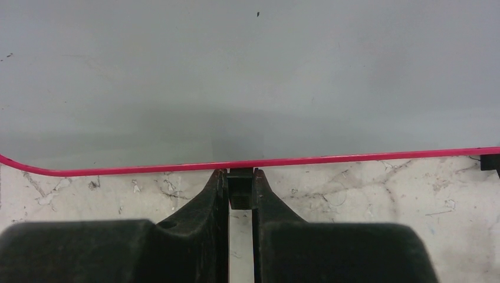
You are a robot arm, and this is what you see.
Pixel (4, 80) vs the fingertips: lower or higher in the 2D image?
higher
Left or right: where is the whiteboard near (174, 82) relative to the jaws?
left
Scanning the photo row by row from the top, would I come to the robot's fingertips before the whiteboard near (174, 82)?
no
